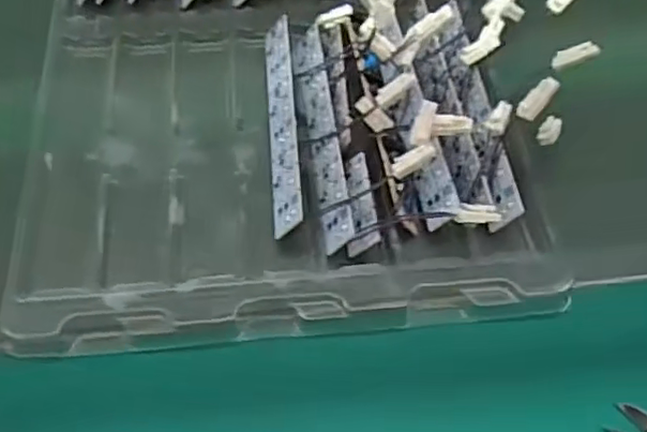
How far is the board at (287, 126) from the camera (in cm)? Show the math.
Endpoints: (277, 19), (289, 232)
Actual size ≈ 14.3 cm
Apparent size = sqrt((289 - 277)^2 + (232 - 19)^2) = 213 px
Focal length ≈ 630 px
Depth = focal length * actual size / apparent size = 630 * 14.3 / 213 = 42.3 cm
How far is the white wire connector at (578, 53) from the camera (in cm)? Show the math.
Endpoints: (550, 65), (600, 47)
Actual size ≈ 3.3 cm
Apparent size = sqrt((600 - 550)^2 + (65 - 47)^2) = 53 px
Depth = focal length * actual size / apparent size = 630 * 3.3 / 53 = 39.2 cm
